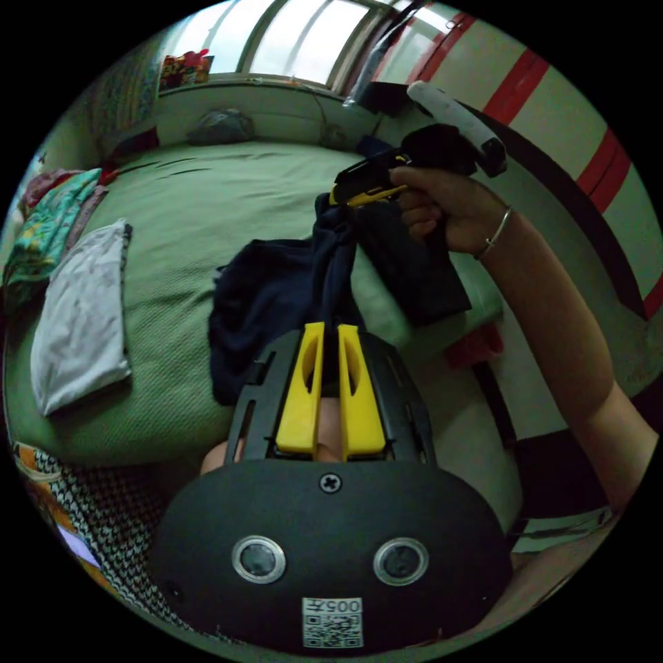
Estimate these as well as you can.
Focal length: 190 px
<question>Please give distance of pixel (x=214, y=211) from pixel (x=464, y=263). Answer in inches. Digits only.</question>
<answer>44</answer>
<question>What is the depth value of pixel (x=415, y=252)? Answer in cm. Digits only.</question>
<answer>51</answer>
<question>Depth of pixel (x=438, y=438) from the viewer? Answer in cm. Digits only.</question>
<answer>106</answer>
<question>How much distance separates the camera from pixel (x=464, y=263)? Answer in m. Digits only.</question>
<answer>0.85</answer>
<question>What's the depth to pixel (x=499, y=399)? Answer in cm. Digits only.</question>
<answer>126</answer>
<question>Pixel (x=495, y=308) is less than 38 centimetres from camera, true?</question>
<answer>no</answer>
